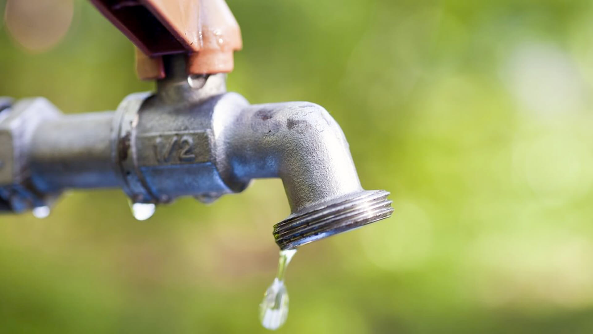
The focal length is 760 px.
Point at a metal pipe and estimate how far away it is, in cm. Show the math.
Position in the image: (73, 153)
Endpoints: (30, 169), (110, 139)
Span in pixels = sqrt((110 - 30)**2 + (169 - 139)**2) = 85 px
Real span ~ 2.1 cm
Distance from the camera = focal length * real span / span in pixels = 760 * 2.1 / 85 = 18.8 cm
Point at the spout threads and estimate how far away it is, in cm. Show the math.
Position in the image: (333, 219)
Endpoints: (274, 237), (391, 201)
Span in pixels = sqrt((391 - 274)**2 + (237 - 201)**2) = 122 px
Real span ~ 2.4 cm
Distance from the camera = focal length * real span / span in pixels = 760 * 2.4 / 122 = 15.0 cm
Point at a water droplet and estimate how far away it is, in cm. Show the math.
Position in the image: (276, 296)
Endpoints: (269, 328), (288, 250)
Span in pixels = sqrt((288 - 269)**2 + (328 - 250)**2) = 80 px
Real span ~ 2.1 cm
Distance from the camera = focal length * real span / span in pixels = 760 * 2.1 / 80 = 19.9 cm
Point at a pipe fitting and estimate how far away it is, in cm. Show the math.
Position in the image: (300, 168)
Endpoints: (235, 109), (366, 223)
Span in pixels = sqrt((366 - 235)**2 + (223 - 109)**2) = 174 px
Real span ~ 3.7 cm
Distance from the camera = focal length * real span / span in pixels = 760 * 3.7 / 174 = 16.2 cm
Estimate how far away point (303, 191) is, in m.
0.16
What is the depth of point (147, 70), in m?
0.18
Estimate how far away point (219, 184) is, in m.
0.17
